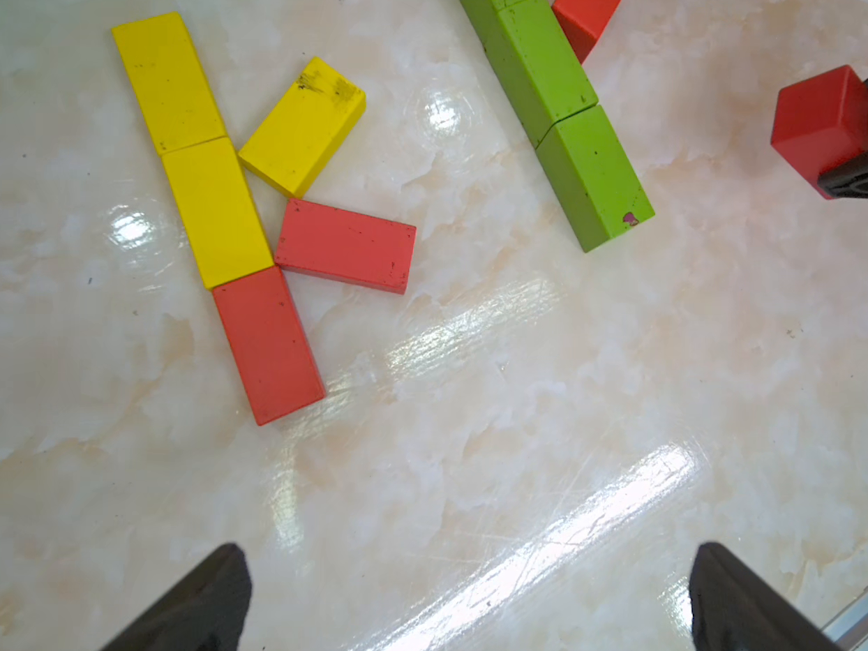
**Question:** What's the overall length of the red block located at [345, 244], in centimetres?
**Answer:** ~5.9 cm

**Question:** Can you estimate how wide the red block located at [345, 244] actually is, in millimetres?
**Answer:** ~31 mm

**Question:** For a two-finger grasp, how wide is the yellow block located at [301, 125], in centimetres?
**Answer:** ~3.3 cm

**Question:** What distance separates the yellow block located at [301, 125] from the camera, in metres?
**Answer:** ~0.220 m

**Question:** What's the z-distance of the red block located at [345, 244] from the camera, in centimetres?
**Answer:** ~21.6 cm

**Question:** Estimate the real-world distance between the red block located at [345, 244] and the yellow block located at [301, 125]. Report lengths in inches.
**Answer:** ~2.2 in

